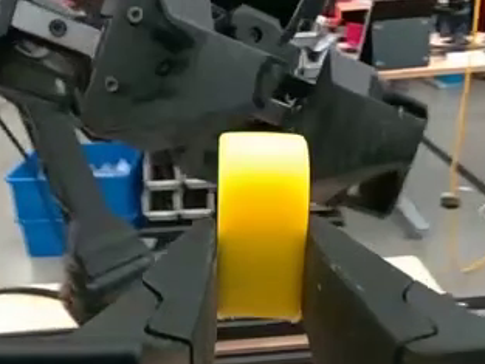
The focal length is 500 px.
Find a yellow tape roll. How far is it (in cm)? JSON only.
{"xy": [264, 177], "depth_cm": 9.5}
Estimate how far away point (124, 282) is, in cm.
46.8
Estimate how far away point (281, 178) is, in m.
0.095
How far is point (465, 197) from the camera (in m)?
2.591
